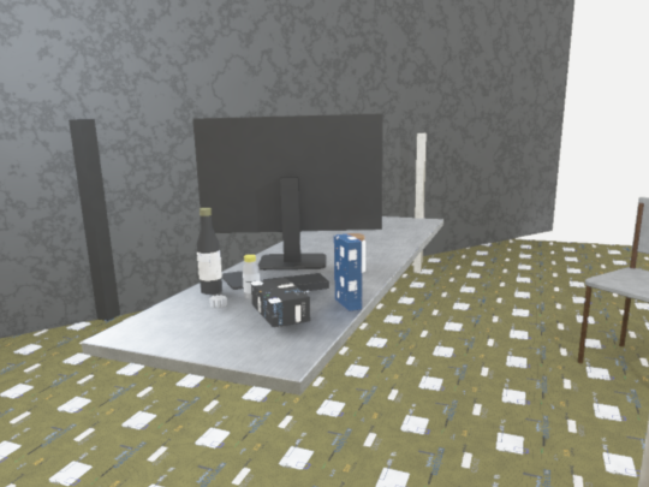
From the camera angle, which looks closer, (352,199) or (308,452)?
(352,199)

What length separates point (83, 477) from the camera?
6.325 ft

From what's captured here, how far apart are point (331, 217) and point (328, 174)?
0.439 ft

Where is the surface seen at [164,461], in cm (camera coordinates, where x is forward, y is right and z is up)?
(202.0, -63.4, -85.9)

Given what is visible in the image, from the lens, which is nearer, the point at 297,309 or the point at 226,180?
the point at 297,309

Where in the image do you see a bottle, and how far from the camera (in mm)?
(208, 256), 1386 mm

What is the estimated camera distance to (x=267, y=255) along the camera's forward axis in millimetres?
1770

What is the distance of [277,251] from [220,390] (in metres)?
1.050

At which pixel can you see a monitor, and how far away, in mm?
[291,178], 1617 mm

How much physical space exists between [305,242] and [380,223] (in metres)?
0.410

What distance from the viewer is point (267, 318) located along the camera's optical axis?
1.203 m

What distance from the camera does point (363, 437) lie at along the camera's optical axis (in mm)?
2158

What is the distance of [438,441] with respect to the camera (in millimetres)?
2118

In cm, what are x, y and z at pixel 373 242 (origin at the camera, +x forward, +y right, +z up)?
(197.1, 18.3, 0.5)

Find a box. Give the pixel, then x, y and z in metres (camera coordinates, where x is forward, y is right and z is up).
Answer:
(280, 302), at (1.165, -0.099, -0.132)

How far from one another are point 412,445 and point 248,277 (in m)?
1.181

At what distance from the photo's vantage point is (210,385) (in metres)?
2.608

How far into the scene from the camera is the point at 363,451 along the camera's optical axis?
6.766 feet

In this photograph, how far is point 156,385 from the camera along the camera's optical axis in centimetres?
261.7
